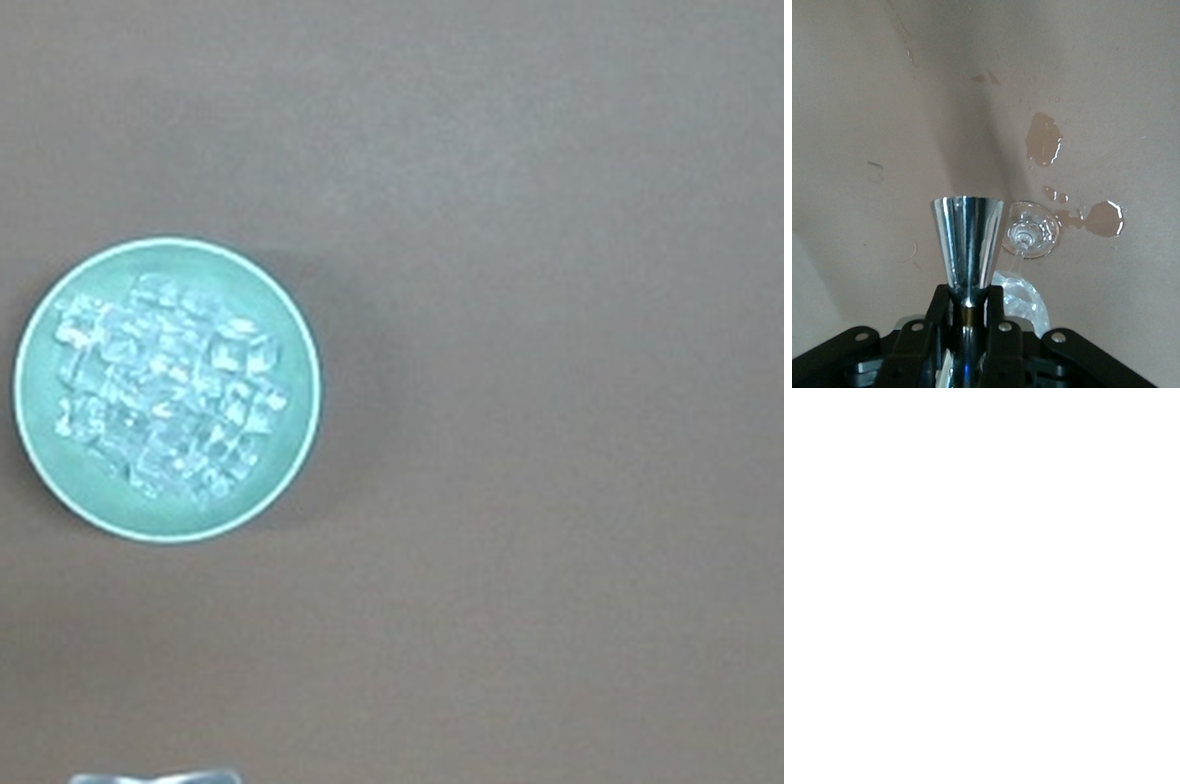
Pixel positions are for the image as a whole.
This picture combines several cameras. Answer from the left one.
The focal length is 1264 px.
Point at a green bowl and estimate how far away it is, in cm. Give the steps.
Position in the image: (164, 404)
Edges: (14, 390), (320, 390)
Apparent span = 320 - 14 = 306 px
Actual span: about 13.6 cm
Distance from the camera = focal length * actual span / apparent span = 1264 * 13.6 / 306 = 56.2 cm
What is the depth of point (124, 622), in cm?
61.5
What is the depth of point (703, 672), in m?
0.626
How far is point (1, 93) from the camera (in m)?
0.585
